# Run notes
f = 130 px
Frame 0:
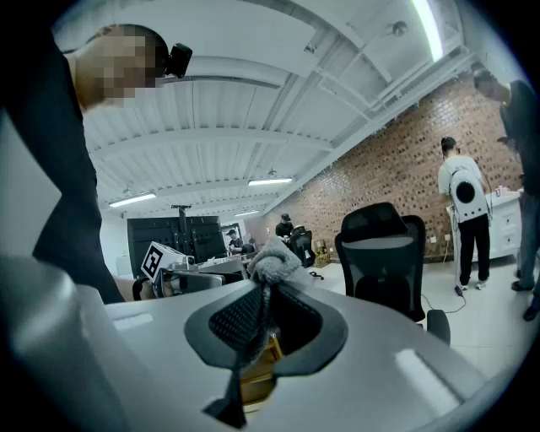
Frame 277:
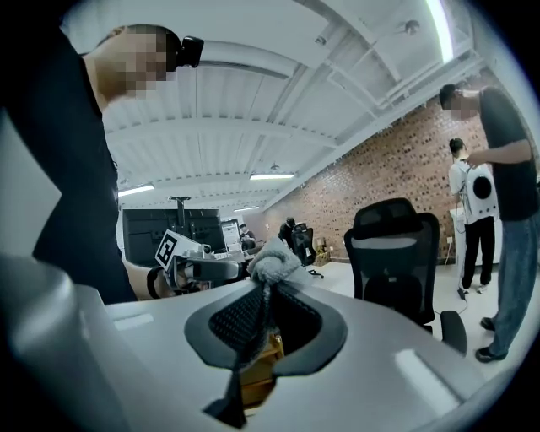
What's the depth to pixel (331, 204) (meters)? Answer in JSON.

{"answer_m": 3.04}

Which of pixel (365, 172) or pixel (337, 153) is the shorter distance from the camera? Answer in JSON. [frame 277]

{"answer": "pixel (365, 172)"}

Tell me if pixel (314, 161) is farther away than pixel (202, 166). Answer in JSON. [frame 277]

{"answer": true}

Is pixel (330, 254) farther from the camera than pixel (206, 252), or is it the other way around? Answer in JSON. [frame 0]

{"answer": "pixel (330, 254)"}

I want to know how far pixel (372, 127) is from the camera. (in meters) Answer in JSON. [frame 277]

{"answer_m": 1.75}

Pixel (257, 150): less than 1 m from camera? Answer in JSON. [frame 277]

{"answer": false}

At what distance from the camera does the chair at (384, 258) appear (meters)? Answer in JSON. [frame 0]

{"answer_m": 0.52}

